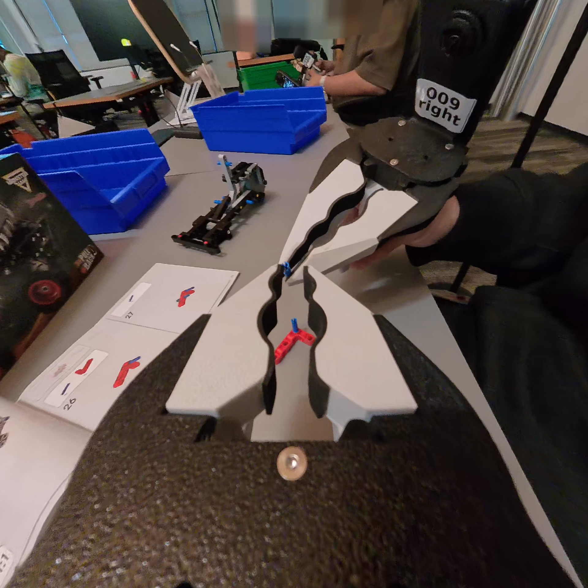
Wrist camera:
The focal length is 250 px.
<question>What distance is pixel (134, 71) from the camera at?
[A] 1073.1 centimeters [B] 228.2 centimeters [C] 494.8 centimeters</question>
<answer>[C]</answer>
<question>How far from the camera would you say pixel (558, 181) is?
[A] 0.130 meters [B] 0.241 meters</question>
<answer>[B]</answer>
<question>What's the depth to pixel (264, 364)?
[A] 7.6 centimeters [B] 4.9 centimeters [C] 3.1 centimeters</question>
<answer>[A]</answer>
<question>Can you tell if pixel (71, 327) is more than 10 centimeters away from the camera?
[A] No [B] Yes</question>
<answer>[B]</answer>
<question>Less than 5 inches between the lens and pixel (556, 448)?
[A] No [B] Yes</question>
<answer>[A]</answer>
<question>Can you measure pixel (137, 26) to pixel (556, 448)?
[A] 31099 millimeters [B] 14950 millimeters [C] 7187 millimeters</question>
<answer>[C]</answer>
